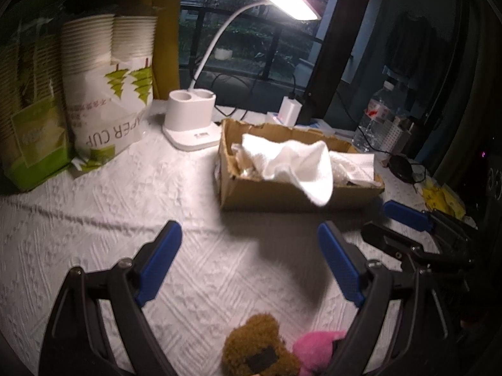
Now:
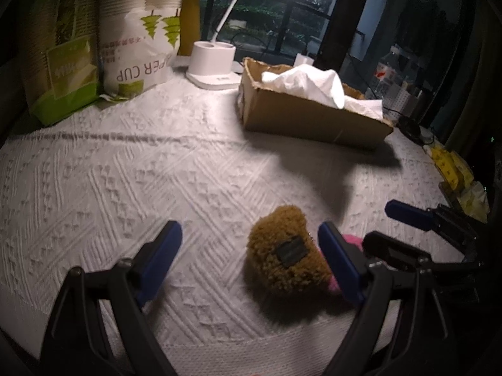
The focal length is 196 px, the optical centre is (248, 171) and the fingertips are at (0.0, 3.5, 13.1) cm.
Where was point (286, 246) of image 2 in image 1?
[257, 357]
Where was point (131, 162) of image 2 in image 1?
[107, 256]
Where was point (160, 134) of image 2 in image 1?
[133, 222]
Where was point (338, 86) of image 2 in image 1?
[327, 160]
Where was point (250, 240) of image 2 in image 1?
[225, 350]
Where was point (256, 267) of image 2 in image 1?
[231, 369]
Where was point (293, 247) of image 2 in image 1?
[263, 357]
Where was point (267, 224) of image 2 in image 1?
[239, 339]
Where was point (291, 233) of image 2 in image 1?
[261, 346]
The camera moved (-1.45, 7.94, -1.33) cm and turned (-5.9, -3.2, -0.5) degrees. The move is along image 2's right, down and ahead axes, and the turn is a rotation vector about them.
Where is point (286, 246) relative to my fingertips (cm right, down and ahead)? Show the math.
In image 1: (257, 357)
Lens distortion: too large to triangulate
Estimated depth: about 12.4 cm
Right of the camera: about 2.6 cm
Down from the camera: about 5.0 cm
Offset = (right, down, depth) - fingertips = (2.6, 5.0, 12.4) - (0.0, 3.5, 13.1) = (2.6, 1.5, -0.7) cm
Between the fingers? maybe
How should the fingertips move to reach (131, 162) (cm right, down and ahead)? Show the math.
In image 1: (107, 256)
Lens distortion: too large to triangulate
Estimated depth: about 17.7 cm
Right of the camera: about -12.1 cm
Down from the camera: about -1.0 cm
Offset = (right, down, depth) - fingertips = (-12.1, -1.0, 17.7) - (0.0, 3.5, 13.1) = (-12.1, -4.5, 4.6) cm
Between the fingers? no
